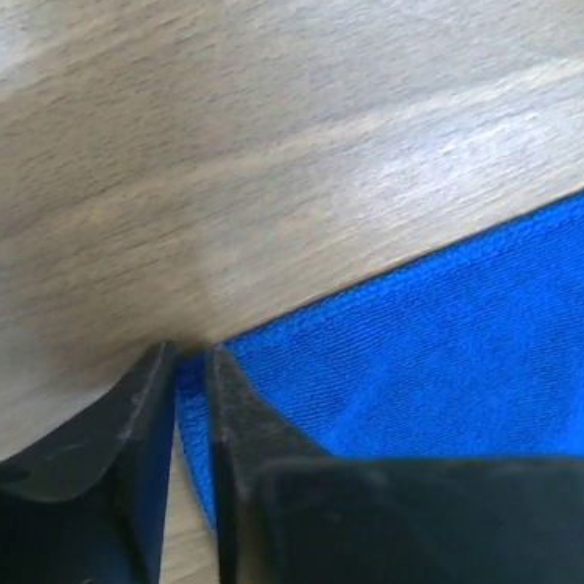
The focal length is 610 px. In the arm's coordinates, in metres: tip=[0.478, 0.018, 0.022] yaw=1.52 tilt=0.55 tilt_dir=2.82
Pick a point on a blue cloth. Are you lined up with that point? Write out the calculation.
Blue cloth: pixel (548, 335)
Spot straight below the gripper: (187, 350)
Error right in the image ≈ 0.102 m
Error up in the image ≈ -0.006 m (as if seen from straight overhead; perspective puts the point's pixel above the landing spot)
Image right, in the arm's axes = (cos(yaw), sin(yaw)) = (cos(1.52), sin(1.52)) = (0.051, 0.999)
Image up, in the arm's axes = (-sin(yaw), cos(yaw)) = (-0.999, 0.051)
Move = error right × image right + error up × image up = 0.102 × (0.051, 0.999) + (-0.006) × (-0.999, 0.051) = (0.011, 0.102) m
Goal = tip + move = (0.478, 0.018) + (0.011, 0.102) = (0.489, 0.120) m
Distance to move = √(0.011² + 0.102²) = 0.103 m
Lined up (within 0.02 m)? 0.103 ≥ 0.02, so no
